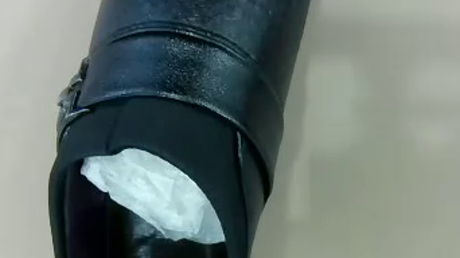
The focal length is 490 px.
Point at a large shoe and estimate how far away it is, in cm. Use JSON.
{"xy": [180, 81], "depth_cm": 13.8}
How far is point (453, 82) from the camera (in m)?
0.21
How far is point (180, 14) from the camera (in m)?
0.14
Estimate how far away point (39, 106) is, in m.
0.23
